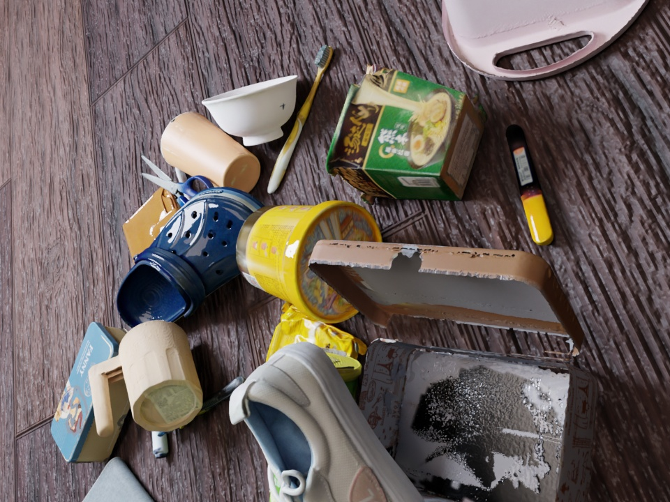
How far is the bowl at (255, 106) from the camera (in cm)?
77.0
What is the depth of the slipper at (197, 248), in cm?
75.6
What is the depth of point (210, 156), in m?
0.770
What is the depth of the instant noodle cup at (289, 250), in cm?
65.2
